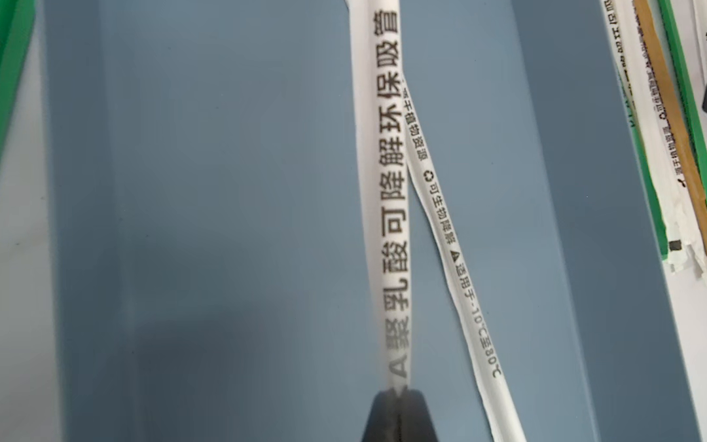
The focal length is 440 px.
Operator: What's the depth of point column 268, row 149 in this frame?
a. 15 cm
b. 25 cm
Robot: a. 15 cm
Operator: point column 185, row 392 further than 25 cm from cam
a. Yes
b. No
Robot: b. No
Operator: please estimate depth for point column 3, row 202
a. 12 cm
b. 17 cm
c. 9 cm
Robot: a. 12 cm
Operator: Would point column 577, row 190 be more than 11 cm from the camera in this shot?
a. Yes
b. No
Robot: a. Yes
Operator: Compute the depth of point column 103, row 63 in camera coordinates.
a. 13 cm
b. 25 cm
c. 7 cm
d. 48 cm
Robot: a. 13 cm
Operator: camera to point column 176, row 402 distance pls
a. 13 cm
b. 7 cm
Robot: a. 13 cm
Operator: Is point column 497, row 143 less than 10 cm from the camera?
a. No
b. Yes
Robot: a. No
